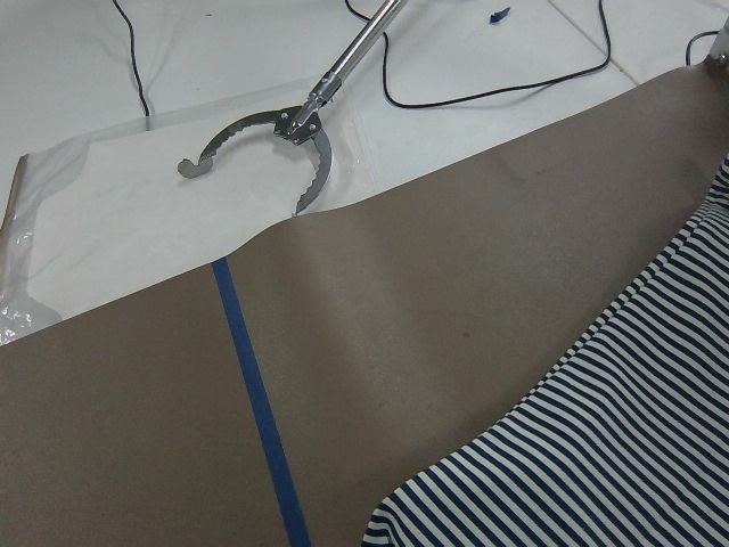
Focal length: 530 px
Report the depth value at the spot at pixel (316, 238). A rough figure will do. About 14 in.
How far back is the spot at pixel (57, 268) relative to the spot at pixel (641, 353), as seen by the camera? A rough figure will do. About 9 in.
what is the distance from camera to the spot at pixel (164, 89) minus the distance to the spot at pixel (373, 317)
A rough figure will do. About 12 in.
